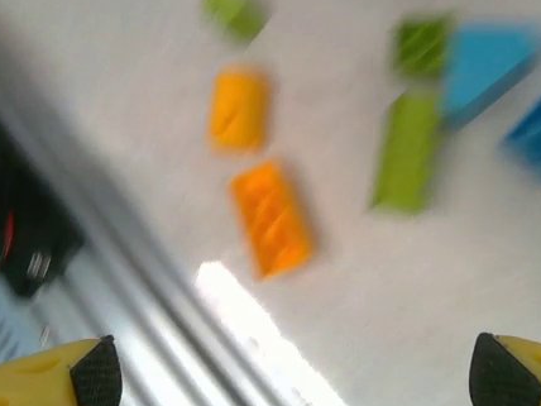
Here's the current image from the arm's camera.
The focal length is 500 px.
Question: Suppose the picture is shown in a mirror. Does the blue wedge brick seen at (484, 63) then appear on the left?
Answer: yes

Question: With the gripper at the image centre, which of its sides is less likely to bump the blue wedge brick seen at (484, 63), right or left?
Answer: left

